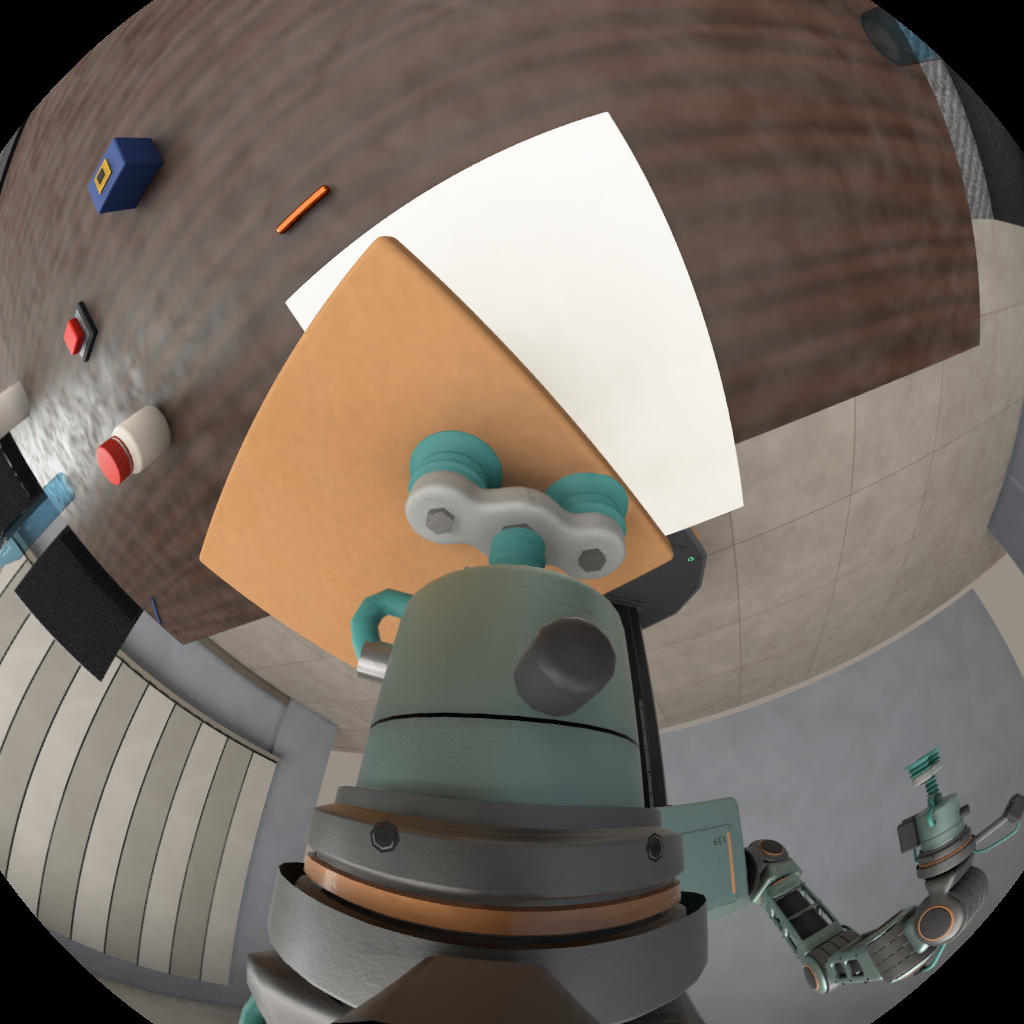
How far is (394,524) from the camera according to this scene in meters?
0.15

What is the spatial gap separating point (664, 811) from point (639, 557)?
64.9 centimetres

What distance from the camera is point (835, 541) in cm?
128.0

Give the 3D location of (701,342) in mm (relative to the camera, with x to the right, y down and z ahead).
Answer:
(138, -124, 232)

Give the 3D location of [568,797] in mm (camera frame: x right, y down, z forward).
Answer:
(7, 36, 38)

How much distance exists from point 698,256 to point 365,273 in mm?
229

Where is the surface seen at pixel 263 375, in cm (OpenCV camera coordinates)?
(-21.7, -11.9, 26.5)

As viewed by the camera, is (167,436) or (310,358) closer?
(310,358)

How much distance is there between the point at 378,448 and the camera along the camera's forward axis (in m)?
0.12

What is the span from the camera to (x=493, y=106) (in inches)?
5.53

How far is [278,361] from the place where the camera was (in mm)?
258

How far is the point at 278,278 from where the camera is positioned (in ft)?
0.70

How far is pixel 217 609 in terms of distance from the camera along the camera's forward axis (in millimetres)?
516

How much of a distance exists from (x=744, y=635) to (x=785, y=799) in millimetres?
1651

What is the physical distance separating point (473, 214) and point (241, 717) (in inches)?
140.61

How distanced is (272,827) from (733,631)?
3.73 metres

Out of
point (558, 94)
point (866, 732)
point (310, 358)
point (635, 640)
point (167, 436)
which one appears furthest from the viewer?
point (866, 732)

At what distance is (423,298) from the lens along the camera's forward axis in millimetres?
92

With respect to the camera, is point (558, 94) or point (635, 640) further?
point (635, 640)

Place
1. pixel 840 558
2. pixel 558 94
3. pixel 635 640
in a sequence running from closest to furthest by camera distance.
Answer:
pixel 558 94, pixel 635 640, pixel 840 558

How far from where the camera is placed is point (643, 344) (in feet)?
0.79

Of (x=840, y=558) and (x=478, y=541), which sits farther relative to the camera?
(x=840, y=558)

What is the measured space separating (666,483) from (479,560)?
0.22 meters
